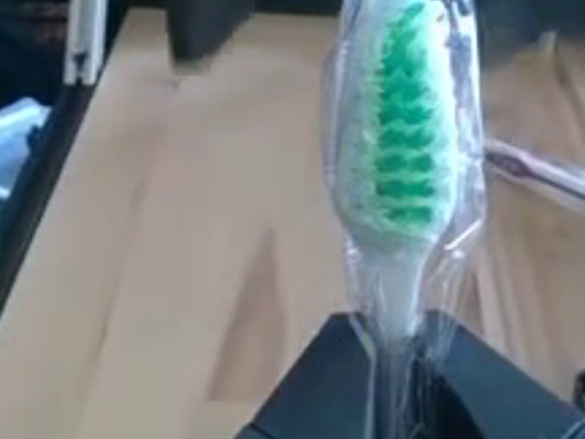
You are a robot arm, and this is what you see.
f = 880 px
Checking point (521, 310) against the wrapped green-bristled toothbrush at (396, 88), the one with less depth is the wrapped green-bristled toothbrush at (396, 88).
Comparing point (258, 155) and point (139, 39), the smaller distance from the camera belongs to point (258, 155).
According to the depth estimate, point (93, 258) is 44 cm from the camera.
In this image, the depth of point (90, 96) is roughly 55 cm.
